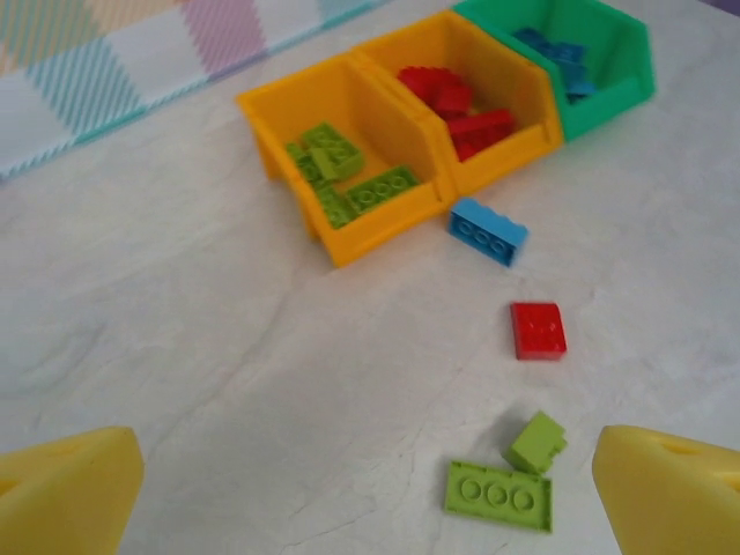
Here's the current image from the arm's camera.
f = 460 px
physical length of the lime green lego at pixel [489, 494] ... 6 cm
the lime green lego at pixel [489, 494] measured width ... 3 cm
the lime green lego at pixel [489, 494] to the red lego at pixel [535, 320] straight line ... 13 cm
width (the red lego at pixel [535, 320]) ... 4 cm
